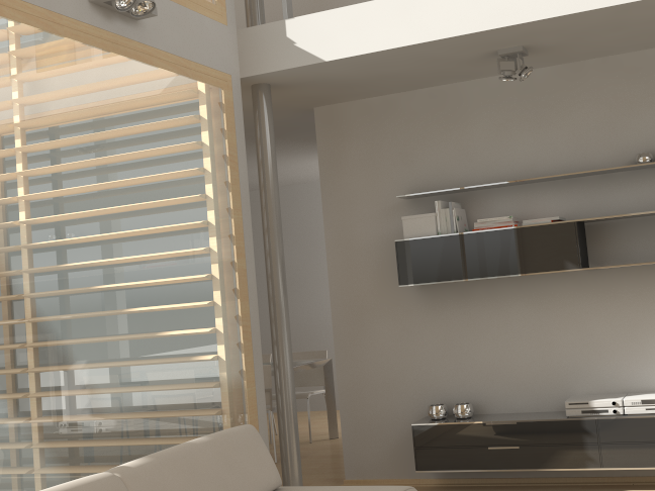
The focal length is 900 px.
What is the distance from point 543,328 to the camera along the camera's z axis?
227 inches

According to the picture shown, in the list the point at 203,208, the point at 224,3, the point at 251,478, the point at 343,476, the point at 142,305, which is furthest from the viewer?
the point at 343,476

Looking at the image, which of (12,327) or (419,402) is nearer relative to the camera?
(12,327)

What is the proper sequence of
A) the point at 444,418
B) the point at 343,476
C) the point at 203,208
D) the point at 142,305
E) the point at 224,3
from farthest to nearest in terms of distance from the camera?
1. the point at 343,476
2. the point at 444,418
3. the point at 224,3
4. the point at 203,208
5. the point at 142,305

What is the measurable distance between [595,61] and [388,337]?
232cm

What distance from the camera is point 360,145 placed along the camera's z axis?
6.34 metres

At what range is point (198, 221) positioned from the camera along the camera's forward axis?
4.93m

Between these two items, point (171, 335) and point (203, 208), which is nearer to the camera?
point (171, 335)

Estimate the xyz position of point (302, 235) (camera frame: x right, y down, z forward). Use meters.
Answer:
(-0.29, -0.12, 10.79)

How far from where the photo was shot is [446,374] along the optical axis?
604cm

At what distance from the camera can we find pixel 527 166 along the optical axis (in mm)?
5814

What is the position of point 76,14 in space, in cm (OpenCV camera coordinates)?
(-115, -106, 420)

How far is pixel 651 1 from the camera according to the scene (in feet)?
14.8

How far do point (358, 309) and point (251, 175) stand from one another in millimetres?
3744

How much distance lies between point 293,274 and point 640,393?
5906mm

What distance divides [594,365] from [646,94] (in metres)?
1.75

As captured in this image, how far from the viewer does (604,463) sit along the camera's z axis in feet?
17.4

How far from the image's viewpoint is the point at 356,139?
635 cm

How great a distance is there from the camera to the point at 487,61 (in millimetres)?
5500

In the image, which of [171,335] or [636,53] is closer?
[171,335]

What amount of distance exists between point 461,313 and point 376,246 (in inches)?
30.3

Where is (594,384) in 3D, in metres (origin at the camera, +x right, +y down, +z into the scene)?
(1.70, 0.88, 5.61)

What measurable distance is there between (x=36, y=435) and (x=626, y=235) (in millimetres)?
3633
